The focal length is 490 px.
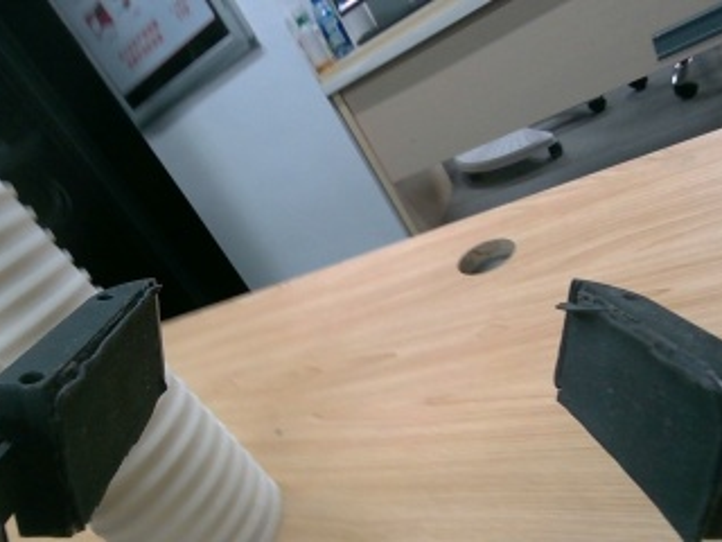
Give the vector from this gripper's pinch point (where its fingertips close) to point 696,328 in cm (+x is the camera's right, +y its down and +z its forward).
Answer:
(5.2, 0.2, -3.4)

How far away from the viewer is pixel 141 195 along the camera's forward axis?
1.610 meters

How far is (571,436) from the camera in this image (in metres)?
0.245

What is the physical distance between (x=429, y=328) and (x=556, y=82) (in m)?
1.211

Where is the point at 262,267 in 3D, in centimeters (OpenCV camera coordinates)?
(-41.4, -1.5, 203.0)

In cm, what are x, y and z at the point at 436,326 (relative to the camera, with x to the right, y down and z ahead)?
(5.6, 4.2, 37.6)

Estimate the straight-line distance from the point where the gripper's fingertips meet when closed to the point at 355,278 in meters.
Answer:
0.406

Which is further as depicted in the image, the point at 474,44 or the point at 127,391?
the point at 474,44

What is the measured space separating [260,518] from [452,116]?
1.387 meters

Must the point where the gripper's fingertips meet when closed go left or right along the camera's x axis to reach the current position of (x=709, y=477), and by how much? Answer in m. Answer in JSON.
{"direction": "right", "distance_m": 0.046}

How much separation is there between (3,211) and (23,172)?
1419 millimetres

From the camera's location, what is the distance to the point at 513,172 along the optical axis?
2.011 metres

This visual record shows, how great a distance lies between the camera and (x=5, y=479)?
0.058 meters

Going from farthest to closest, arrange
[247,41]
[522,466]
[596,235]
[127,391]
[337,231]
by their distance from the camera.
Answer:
[337,231], [247,41], [596,235], [522,466], [127,391]

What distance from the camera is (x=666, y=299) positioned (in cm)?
28.8

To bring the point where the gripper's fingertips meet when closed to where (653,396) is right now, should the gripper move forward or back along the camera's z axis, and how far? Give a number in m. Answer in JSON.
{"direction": "back", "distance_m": 0.036}

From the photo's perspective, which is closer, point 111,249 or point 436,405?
point 436,405

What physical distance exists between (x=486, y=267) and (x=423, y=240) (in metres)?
0.113

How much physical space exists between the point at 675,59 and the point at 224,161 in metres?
1.371

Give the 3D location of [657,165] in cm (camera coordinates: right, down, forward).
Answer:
(23.0, -8.2, 40.3)

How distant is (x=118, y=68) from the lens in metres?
1.666

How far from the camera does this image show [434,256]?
470 millimetres

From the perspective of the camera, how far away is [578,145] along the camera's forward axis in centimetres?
189.8

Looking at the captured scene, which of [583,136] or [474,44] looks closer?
[474,44]

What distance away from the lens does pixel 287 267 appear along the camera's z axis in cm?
199.4

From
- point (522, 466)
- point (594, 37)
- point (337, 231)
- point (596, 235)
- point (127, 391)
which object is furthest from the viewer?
point (337, 231)

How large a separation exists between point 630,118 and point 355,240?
3.570ft
